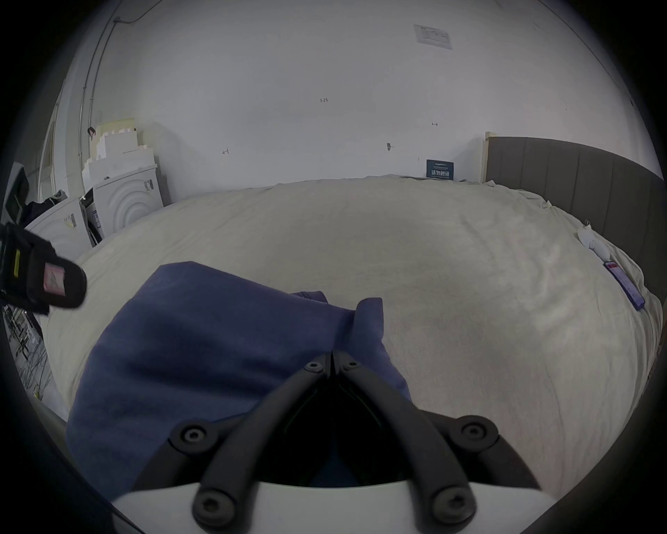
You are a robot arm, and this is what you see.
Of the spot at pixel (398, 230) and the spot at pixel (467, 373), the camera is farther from the spot at pixel (398, 230).
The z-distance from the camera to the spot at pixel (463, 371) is 10.3 centimetres.
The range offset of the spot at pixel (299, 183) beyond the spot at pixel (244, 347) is 75.4 centimetres.
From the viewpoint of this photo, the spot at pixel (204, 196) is 92.9 centimetres away.
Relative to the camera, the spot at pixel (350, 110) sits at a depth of 84.5 centimetres.
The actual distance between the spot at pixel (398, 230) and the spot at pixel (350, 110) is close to 96.3 centimetres.
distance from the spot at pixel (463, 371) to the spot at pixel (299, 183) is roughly 93.0 centimetres
